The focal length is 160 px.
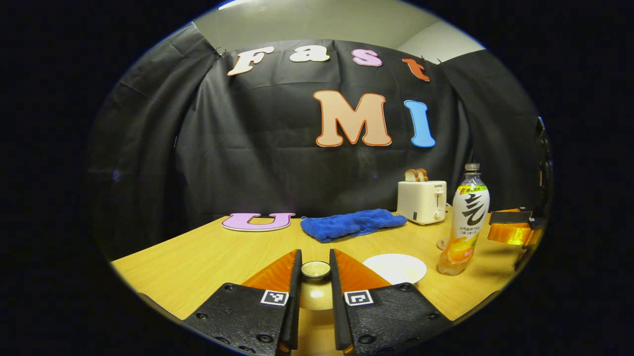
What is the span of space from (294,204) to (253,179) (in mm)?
230

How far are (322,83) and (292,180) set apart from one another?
0.577 m

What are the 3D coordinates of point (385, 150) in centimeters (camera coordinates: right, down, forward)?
(32.3, -15.5, 68.6)

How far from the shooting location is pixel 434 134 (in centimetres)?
64.8

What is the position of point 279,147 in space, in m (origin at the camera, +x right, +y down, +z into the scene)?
(-0.166, -0.164, 0.678)

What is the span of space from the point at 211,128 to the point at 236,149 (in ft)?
0.637

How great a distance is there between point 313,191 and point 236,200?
36.1cm

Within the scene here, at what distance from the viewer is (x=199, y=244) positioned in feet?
0.933

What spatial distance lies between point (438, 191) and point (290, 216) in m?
0.625

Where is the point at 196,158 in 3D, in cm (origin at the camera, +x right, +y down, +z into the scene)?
(-56.1, -11.2, 58.2)

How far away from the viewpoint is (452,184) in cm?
60.2

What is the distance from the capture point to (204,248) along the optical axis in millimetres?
265

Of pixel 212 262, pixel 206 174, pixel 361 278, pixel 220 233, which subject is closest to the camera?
pixel 361 278

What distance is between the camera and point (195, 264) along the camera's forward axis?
0.190 m

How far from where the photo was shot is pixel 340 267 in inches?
4.48

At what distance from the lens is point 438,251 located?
0.777 feet

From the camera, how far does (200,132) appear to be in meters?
0.586

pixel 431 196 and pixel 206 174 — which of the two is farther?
pixel 206 174

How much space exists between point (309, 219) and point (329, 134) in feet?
1.371

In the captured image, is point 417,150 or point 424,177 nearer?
point 424,177

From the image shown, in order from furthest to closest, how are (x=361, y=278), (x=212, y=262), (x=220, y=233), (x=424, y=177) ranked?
(x=424, y=177) → (x=220, y=233) → (x=212, y=262) → (x=361, y=278)

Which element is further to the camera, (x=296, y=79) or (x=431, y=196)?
(x=296, y=79)

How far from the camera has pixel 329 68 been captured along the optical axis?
2.207 feet
